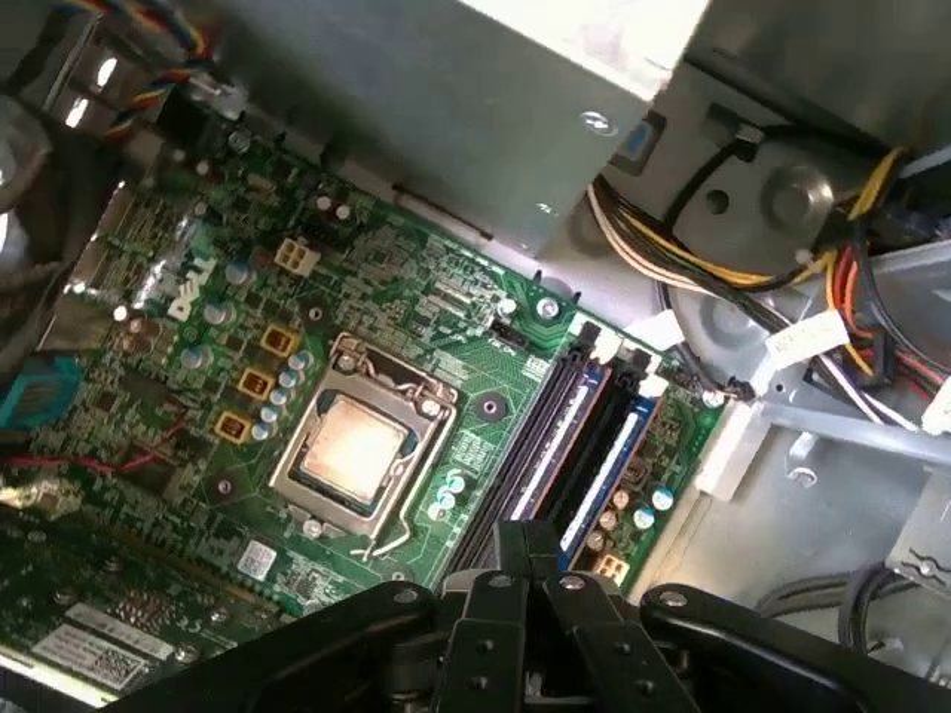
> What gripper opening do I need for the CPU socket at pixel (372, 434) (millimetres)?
50
